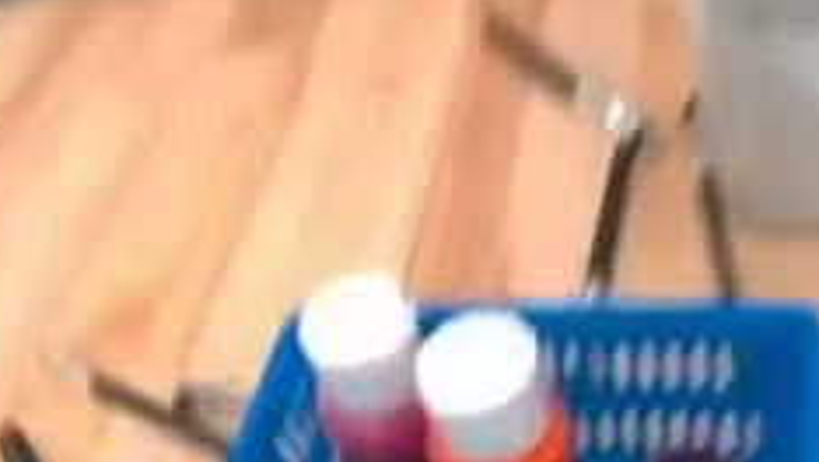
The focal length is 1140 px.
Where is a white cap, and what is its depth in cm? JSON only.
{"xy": [488, 386], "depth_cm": 24.2}
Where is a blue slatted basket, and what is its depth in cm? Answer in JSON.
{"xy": [687, 376], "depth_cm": 32.0}
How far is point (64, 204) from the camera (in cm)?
51.1
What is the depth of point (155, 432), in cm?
39.7
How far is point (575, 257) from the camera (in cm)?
41.4
